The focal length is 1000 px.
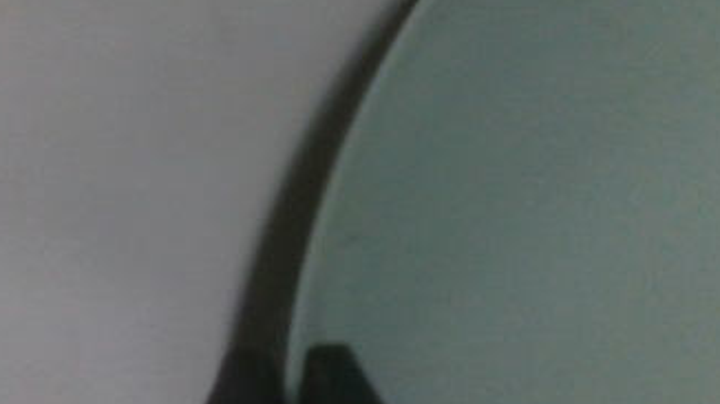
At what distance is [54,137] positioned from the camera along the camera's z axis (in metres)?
0.137

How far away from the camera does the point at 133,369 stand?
14.2cm

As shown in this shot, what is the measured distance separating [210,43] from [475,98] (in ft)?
0.133

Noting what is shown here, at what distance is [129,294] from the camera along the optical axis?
14.1 cm

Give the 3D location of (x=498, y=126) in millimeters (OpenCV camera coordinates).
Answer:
(21, -11, 154)

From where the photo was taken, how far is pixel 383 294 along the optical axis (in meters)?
0.148

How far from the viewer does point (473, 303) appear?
152 mm

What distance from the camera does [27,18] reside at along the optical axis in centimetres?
13.5

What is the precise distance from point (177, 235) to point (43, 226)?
1.9 centimetres

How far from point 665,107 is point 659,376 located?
4.2 cm

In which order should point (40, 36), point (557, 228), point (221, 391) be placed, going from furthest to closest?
point (557, 228)
point (40, 36)
point (221, 391)

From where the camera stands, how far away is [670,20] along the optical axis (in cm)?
16.4

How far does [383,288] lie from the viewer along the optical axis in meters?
0.149

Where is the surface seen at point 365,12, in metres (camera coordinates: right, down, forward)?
(0.001, -0.029, 0.155)

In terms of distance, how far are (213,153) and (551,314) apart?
0.057m

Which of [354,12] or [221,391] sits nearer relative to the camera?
[221,391]

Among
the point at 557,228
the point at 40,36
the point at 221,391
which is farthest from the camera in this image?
the point at 557,228

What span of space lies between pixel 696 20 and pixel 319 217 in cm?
6.9

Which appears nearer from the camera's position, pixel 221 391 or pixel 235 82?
pixel 221 391

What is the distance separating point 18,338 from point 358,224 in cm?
5.1

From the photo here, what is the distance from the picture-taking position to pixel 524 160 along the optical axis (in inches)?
6.10

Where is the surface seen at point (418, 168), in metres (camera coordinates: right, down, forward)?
(0.009, -0.005, 0.150)
